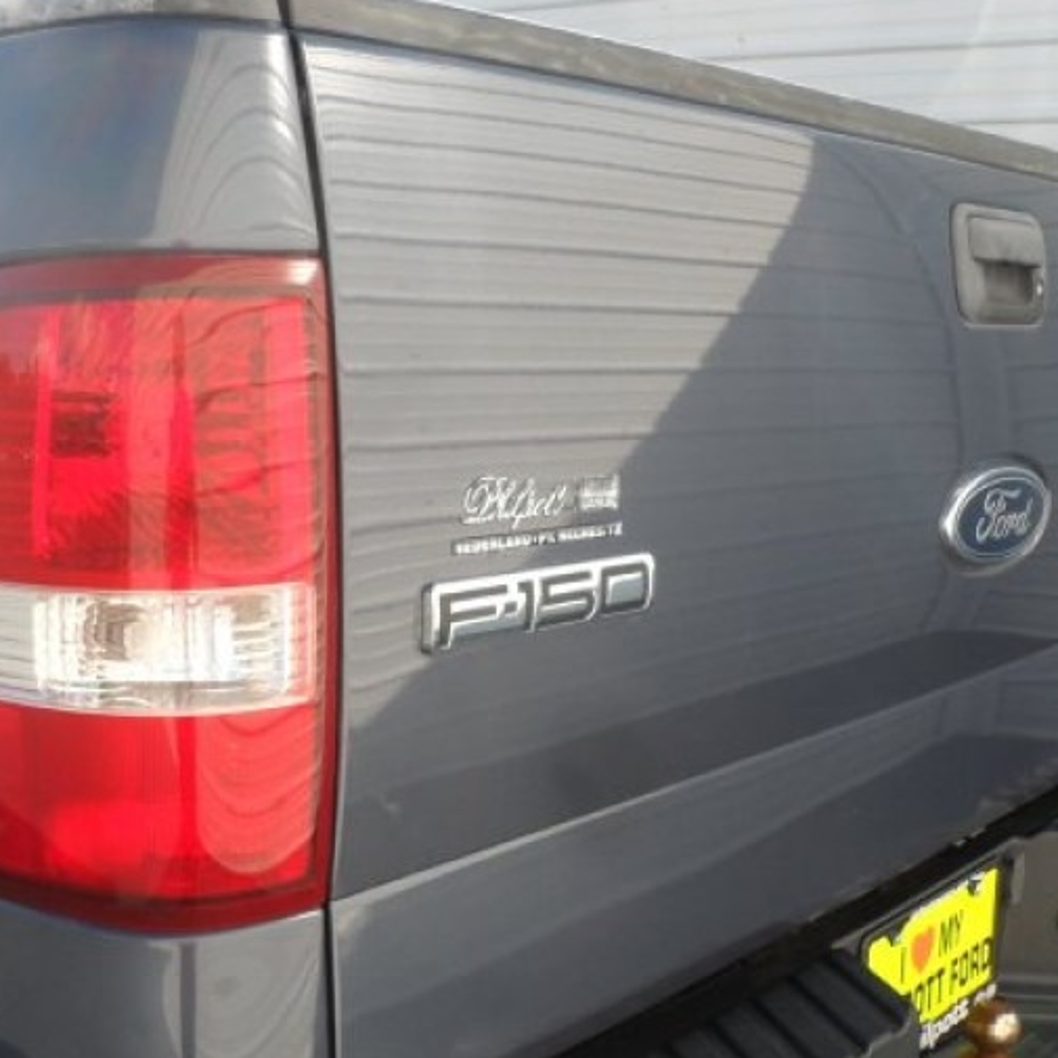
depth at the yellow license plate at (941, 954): 7 feet
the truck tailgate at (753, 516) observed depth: 6 feet
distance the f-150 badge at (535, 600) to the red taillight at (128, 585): 1 foot
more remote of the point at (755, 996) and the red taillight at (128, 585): the point at (755, 996)
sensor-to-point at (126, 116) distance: 5 feet
